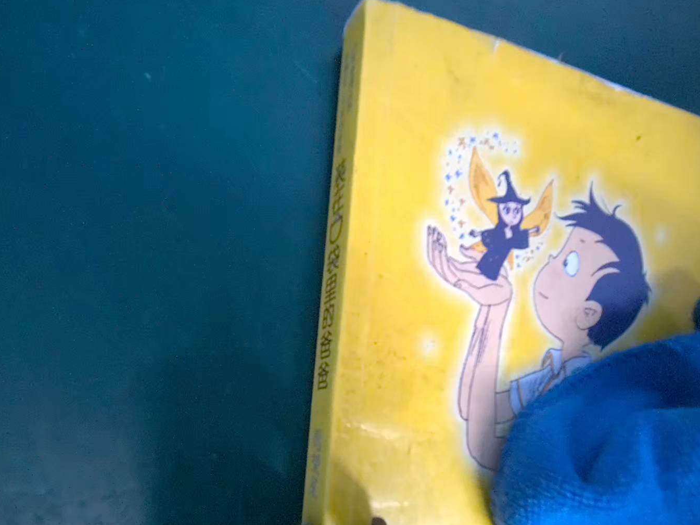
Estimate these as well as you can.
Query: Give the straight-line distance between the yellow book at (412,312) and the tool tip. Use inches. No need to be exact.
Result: Approximately 2 inches
